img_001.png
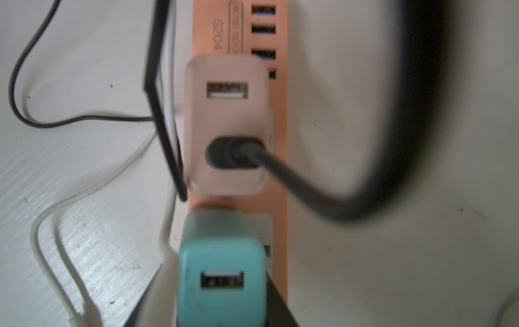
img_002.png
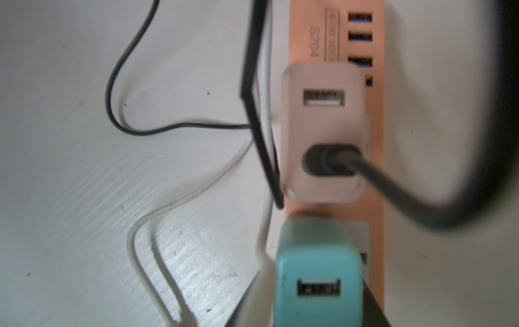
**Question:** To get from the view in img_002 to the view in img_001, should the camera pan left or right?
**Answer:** right

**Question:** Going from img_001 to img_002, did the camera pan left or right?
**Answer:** left

